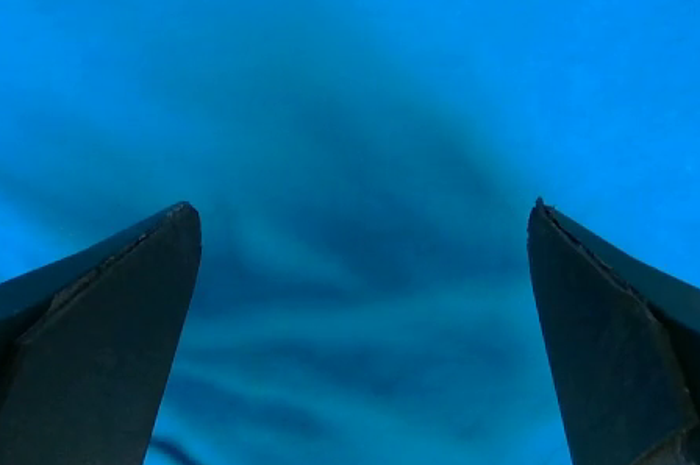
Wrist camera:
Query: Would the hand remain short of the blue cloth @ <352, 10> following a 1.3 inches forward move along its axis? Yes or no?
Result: Yes.
